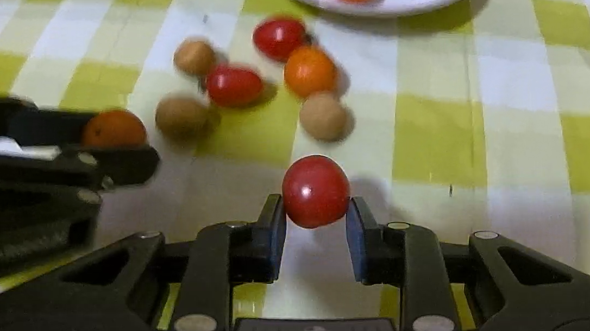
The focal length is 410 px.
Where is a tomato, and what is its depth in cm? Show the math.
Position in the image: (314, 191)
Opposite edges: (307, 156), (324, 226)
Apparent span = √((324 − 307)² + (226 − 156)²) = 72 px
Real span ≈ 2.6 cm
Depth = focal length × real span / apparent span = 410 × 2.6 / 72 = 14.8 cm
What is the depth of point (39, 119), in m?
0.150
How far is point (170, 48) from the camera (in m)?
0.269
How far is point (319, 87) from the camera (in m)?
0.230
